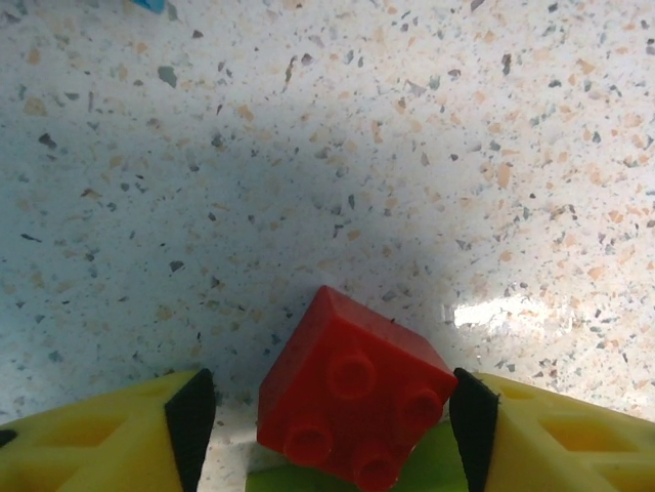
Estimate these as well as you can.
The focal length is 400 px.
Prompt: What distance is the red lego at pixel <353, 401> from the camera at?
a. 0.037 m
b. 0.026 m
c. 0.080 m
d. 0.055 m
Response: c

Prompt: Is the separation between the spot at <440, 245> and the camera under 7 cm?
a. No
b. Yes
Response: a

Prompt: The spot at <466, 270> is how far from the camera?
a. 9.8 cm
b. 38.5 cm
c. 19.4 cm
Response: a

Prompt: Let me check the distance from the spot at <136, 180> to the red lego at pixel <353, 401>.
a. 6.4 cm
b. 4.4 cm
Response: a

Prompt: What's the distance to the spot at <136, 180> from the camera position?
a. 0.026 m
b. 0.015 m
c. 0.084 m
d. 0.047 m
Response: c

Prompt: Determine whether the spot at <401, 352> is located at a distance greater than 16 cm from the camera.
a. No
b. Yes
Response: a

